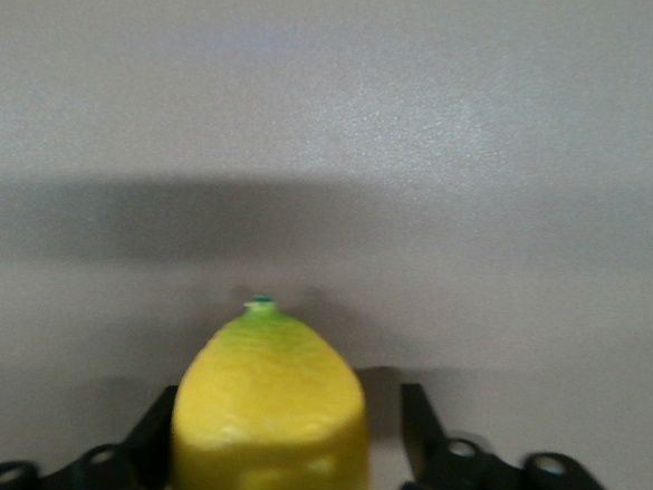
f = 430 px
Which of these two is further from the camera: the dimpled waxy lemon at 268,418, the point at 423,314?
The point at 423,314

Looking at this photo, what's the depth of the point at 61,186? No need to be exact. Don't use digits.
Fifteen centimetres

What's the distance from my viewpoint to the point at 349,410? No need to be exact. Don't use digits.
Twelve centimetres

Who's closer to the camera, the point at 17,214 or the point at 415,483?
The point at 415,483

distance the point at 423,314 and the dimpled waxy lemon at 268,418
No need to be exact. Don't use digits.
Seven centimetres

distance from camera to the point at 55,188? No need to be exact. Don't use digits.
Fifteen centimetres

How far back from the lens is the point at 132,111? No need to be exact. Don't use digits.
Fifteen centimetres

